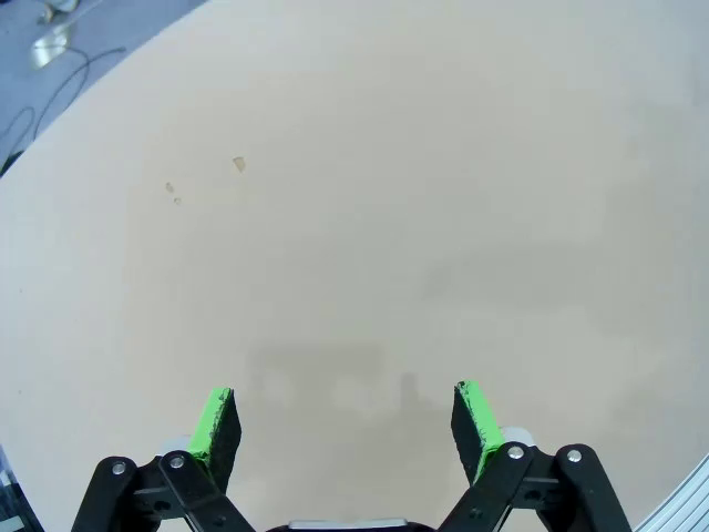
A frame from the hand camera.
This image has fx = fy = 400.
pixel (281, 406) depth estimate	24.3cm
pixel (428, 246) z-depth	25.2cm
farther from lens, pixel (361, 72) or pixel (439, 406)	Pixel (361, 72)
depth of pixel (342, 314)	25.0cm
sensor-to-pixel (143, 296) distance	26.6cm
